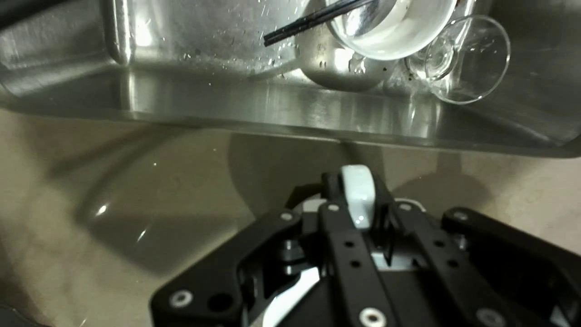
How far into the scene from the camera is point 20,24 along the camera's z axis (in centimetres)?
22.1

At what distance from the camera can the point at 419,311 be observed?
81 mm

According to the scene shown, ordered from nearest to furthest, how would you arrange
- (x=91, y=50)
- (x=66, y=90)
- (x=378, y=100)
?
(x=66, y=90) < (x=91, y=50) < (x=378, y=100)

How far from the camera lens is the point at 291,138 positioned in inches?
7.85

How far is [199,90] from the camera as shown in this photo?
13.59 inches

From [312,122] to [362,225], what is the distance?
8.22 inches

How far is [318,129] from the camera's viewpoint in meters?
0.214

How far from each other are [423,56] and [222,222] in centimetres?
28.0

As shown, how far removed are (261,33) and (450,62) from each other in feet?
0.671

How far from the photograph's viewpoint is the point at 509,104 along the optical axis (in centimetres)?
29.3

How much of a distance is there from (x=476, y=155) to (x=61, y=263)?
0.280 metres

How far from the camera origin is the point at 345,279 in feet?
0.266

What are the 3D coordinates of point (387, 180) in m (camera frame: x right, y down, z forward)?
(0.061, 0.011, 0.213)

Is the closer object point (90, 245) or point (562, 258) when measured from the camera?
point (562, 258)

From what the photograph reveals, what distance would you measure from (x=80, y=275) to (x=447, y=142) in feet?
0.857

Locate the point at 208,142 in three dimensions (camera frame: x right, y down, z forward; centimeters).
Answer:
(-5.0, -1.3, 19.7)

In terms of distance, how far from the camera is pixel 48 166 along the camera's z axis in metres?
0.197

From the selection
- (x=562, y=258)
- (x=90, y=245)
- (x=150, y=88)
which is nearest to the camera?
(x=562, y=258)

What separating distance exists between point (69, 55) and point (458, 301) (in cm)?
31.3

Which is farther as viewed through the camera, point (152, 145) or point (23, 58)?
point (23, 58)

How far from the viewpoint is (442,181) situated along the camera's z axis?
0.708 feet

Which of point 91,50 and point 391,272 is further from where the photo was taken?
point 91,50

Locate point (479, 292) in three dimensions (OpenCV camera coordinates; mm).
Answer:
(42, 29, 76)
